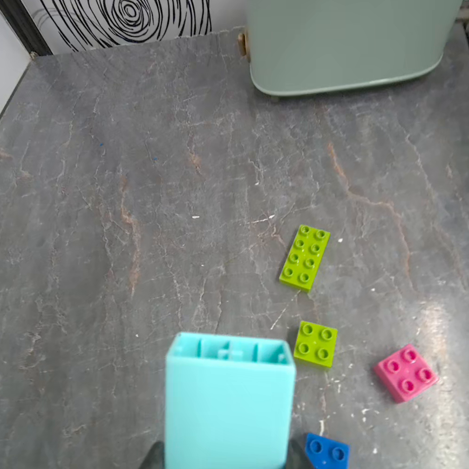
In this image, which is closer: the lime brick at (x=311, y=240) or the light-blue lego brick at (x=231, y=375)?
Pretty sure it's the light-blue lego brick.
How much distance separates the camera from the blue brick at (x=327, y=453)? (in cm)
The camera is 23.6 cm from the blue brick at (x=327, y=453).
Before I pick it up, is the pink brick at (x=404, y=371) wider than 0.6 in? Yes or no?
yes
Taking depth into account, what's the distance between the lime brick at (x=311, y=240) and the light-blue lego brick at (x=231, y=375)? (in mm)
Just about 265 mm.
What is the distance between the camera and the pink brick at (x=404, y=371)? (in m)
Around 0.248 m.
